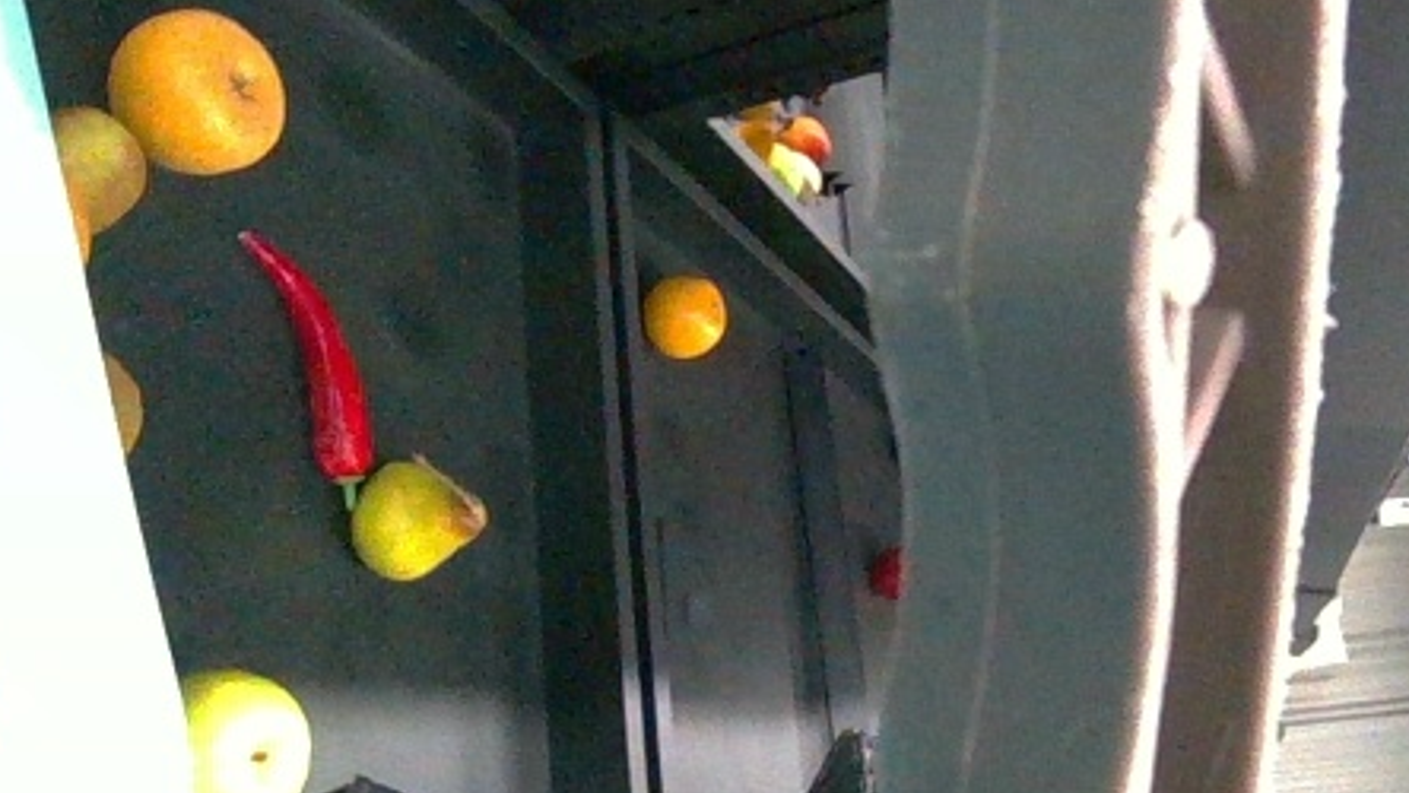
If the big orange fruit @ <198, 87> were exchanged with the small yellow fruit @ <410, 521>, would the big orange fruit @ <198, 87> have to travel leftward in the camera's view? Format: JSON
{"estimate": "no"}

If the big orange fruit @ <198, 87> were moved slightly rightward in the frame, would it get farther from the small yellow fruit @ <410, 521> in the image? Format: JSON
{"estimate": "no"}

If you convert top-origin pixel y to y-up coordinates using y' = height - y, which has the larger y', the big orange fruit @ <198, 87> or the red chili @ <337, 404>? Format: JSON
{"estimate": "the big orange fruit"}

To bring the red chili @ <337, 404> to the middle of the view, should the viewport pan right or left? Format: JSON
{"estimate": "left"}

